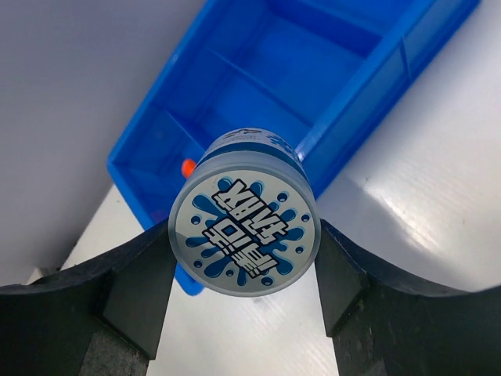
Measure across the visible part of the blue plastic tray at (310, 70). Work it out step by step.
Real span ~ 19.9 cm
Edge pixels: (195, 18), (355, 150)
Span in pixels = sqrt((355 - 195)**2 + (150 - 18)**2) = 207 px
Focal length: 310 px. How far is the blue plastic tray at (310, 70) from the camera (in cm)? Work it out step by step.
Depth = focal length * real span / span in pixels = 310 * 19.9 / 207 = 29.8 cm
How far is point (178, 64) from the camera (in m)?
0.306
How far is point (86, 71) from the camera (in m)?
0.398
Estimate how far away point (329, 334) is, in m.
0.112
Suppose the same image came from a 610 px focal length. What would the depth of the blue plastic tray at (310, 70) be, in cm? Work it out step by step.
Depth = focal length * real span / span in pixels = 610 * 19.9 / 207 = 58.6 cm
